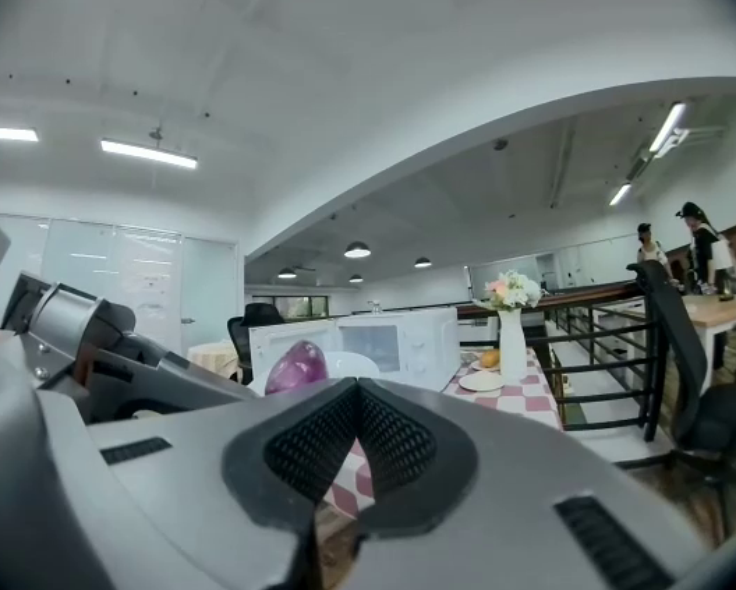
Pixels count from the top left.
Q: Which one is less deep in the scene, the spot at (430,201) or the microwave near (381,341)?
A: the microwave near (381,341)
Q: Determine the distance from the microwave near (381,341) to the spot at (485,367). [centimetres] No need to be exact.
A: 45 centimetres
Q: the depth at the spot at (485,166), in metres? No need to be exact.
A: 2.67 metres
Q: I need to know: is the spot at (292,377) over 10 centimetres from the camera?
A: yes
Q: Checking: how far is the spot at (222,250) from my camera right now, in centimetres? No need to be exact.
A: 307 centimetres
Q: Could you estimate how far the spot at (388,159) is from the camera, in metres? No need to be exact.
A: 1.55 metres
